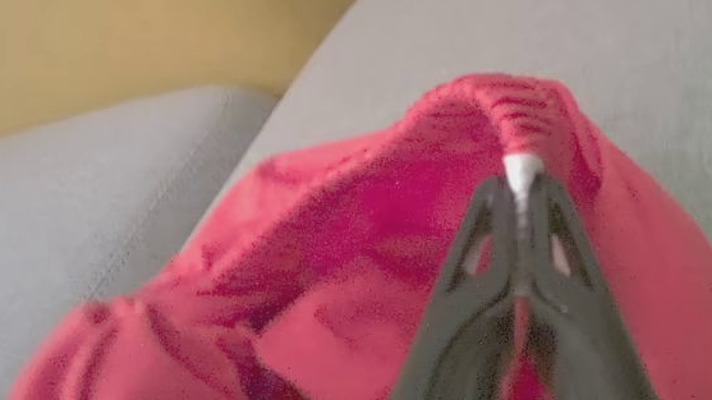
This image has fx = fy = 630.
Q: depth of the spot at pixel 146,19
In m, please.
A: Its depth is about 0.711 m.
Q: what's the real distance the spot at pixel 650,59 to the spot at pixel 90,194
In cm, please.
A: Just about 50.0 cm.
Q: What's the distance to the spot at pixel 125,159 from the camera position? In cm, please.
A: That's 63.3 cm.
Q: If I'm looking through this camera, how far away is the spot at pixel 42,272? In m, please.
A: Somewhere near 0.559 m.
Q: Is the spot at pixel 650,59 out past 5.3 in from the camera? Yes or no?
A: yes
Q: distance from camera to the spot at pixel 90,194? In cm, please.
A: 60.9 cm.
